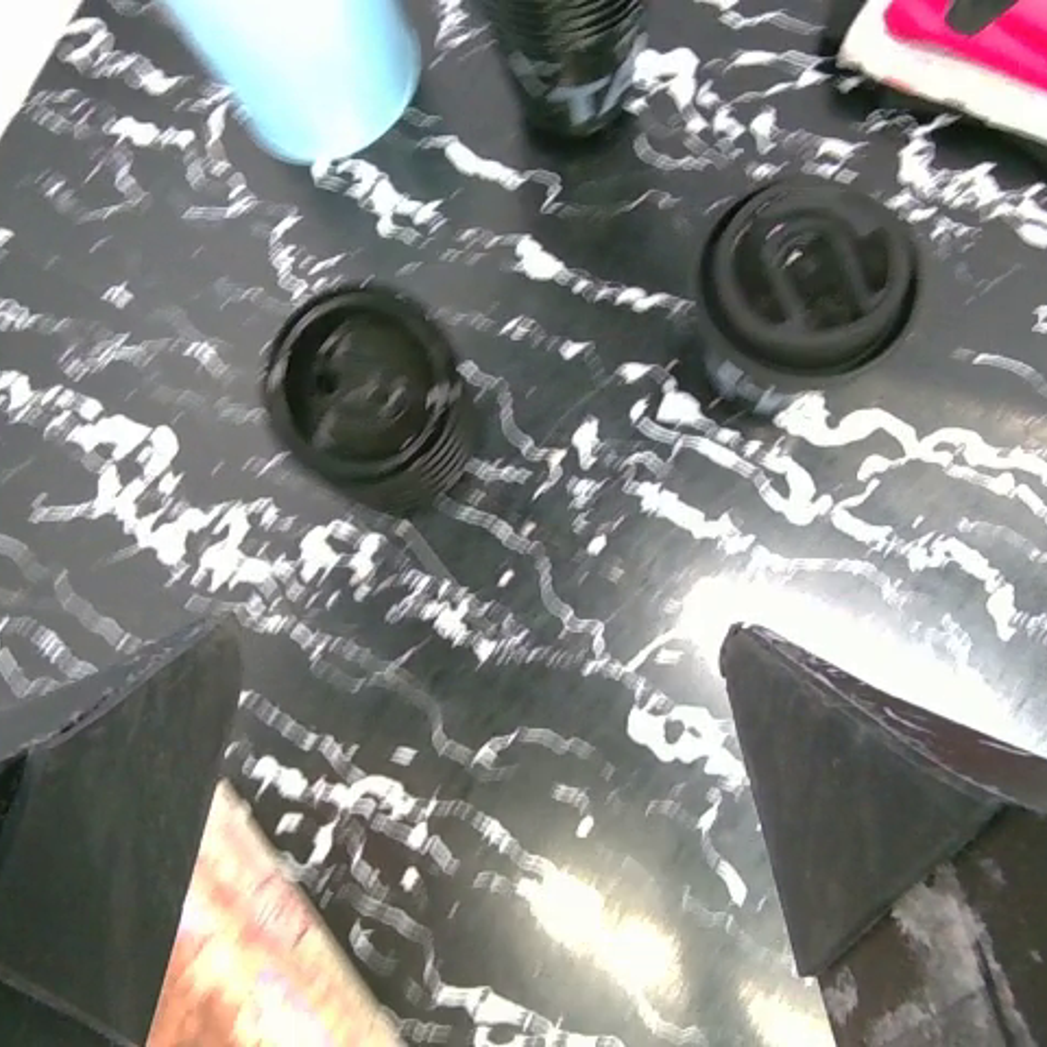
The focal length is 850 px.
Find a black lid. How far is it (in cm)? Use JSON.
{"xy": [363, 382], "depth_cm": 38.9}
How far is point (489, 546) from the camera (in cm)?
43.7
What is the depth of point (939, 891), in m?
0.081
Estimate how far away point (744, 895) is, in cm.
39.4
